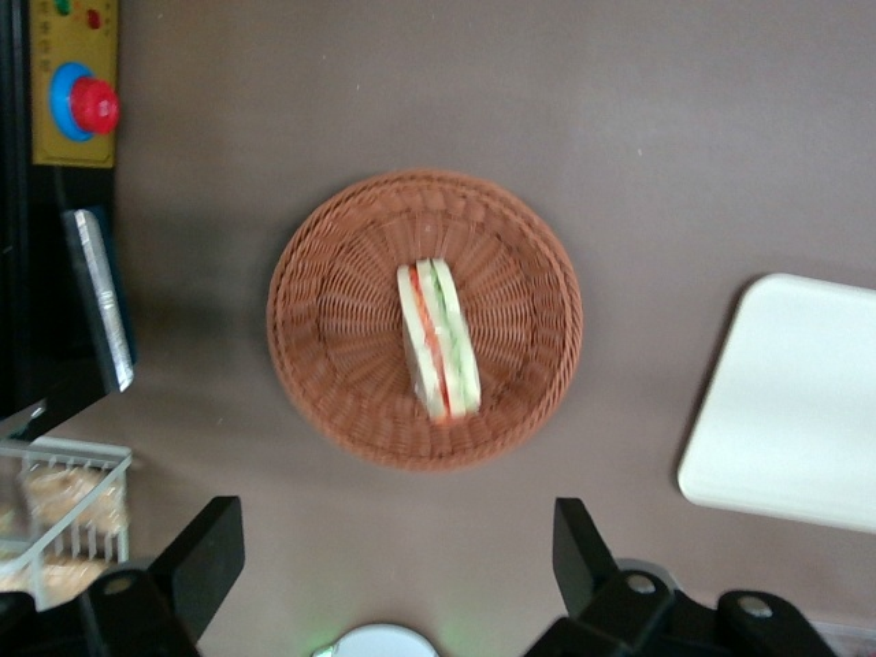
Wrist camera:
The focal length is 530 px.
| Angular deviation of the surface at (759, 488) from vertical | 89 degrees |
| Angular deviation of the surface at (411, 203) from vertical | 41 degrees |
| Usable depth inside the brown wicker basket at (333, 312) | 2 in |
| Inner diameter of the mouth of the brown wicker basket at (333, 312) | 11 in |
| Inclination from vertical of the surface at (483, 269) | 87 degrees |
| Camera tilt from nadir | 17 degrees |
